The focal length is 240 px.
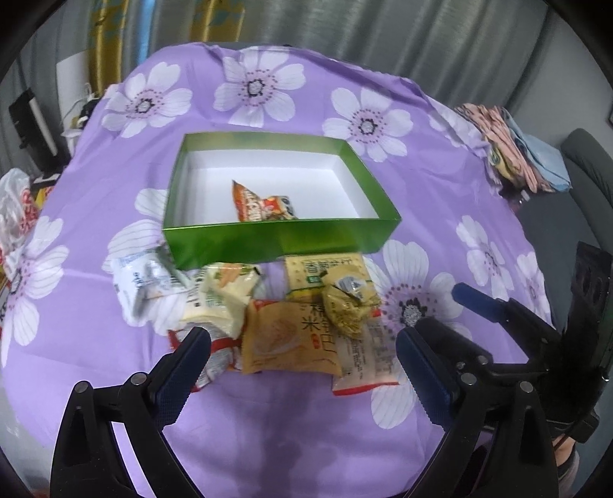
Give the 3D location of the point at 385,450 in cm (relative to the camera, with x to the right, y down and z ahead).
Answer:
(8.1, 18.9, 17.0)

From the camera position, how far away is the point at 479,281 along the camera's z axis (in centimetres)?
35.7

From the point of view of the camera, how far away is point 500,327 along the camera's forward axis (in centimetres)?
30.8

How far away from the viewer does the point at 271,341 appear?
0.188m

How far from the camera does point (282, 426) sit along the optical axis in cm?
17.3

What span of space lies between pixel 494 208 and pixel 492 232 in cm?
15.2

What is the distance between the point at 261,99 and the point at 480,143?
0.650m

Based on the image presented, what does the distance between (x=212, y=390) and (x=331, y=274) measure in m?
0.158

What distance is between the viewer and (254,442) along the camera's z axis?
0.158 meters

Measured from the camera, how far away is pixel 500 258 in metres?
0.449

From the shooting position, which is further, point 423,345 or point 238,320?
point 238,320

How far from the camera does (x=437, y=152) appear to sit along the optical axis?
516 millimetres

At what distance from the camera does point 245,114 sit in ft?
1.575

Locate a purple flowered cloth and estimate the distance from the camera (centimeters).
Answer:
[306, 421], 17.9 centimeters

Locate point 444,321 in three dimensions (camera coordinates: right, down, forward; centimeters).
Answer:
(19.5, 8.4, 28.1)

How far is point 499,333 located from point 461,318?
0.384 feet

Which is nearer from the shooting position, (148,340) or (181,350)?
(181,350)

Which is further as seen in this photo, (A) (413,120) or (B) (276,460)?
(A) (413,120)
